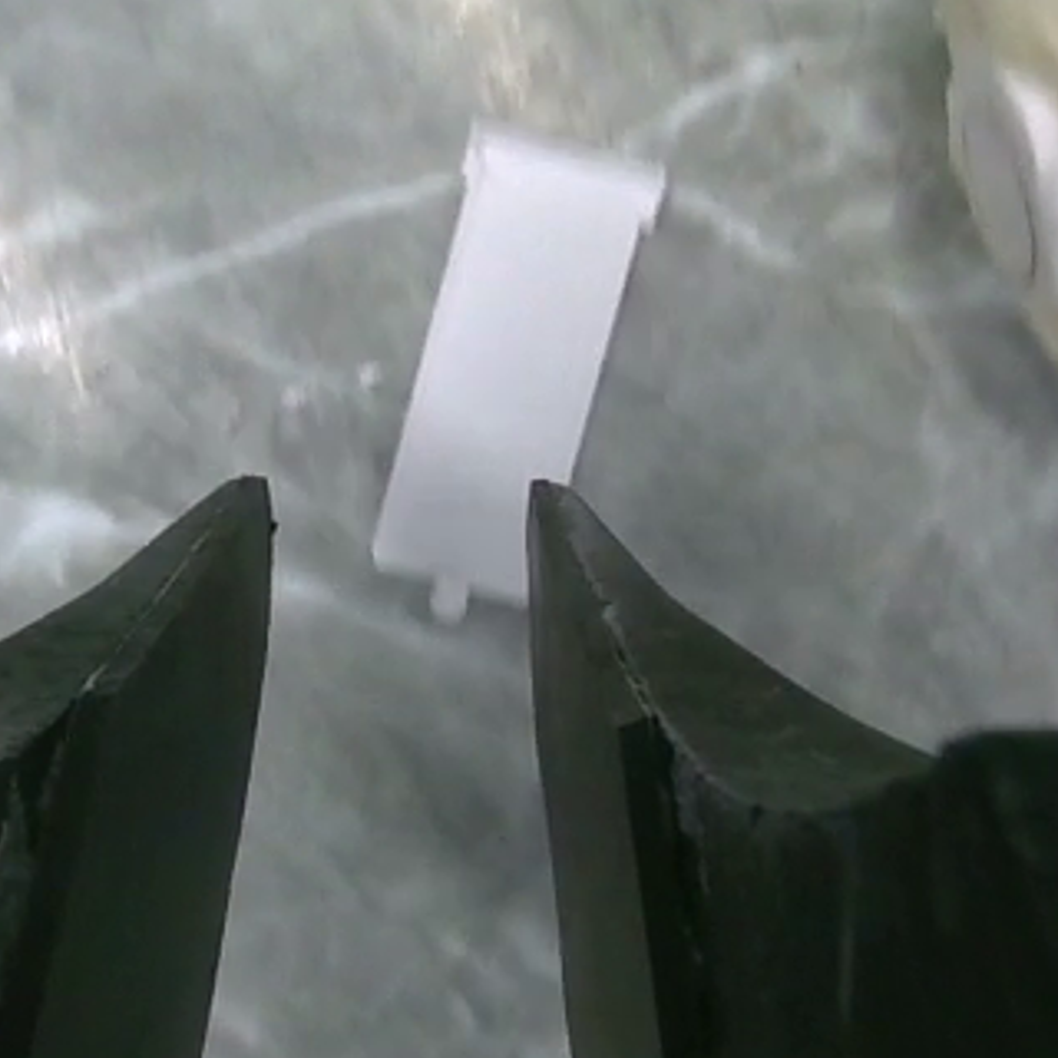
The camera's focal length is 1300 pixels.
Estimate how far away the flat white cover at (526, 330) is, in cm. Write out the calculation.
True size ≈ 6.2 cm
Edge pixels: (466, 585), (569, 151)
Size in pixels = √((569 − 466)² + (585 − 151)²) = 446 px
Depth = focal length × true size / size in pixels = 1300 × 6.2 / 446 = 18.1 cm
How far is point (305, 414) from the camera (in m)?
0.181
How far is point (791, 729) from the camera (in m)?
0.079
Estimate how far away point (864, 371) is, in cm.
17.7
